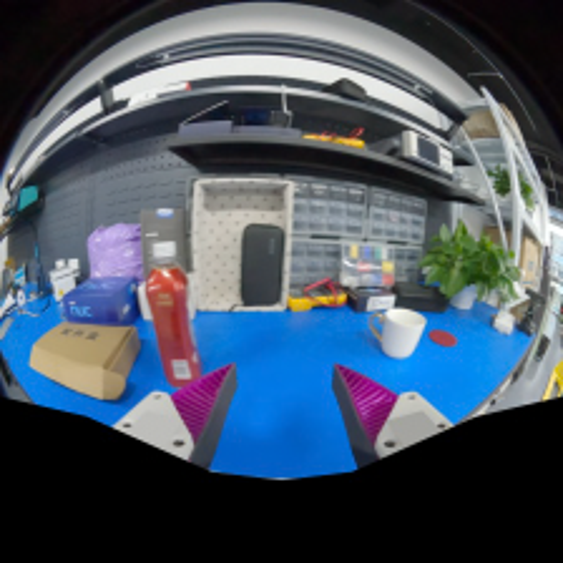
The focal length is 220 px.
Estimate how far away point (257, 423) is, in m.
0.246
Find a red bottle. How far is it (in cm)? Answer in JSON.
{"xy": [172, 322], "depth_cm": 25.8}
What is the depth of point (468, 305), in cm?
59.9
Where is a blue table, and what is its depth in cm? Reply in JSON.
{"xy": [290, 365], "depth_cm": 37.8}
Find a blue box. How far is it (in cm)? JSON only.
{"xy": [104, 302], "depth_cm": 36.5}
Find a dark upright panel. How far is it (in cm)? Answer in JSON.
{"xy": [262, 265], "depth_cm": 56.9}
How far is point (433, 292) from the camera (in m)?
0.603
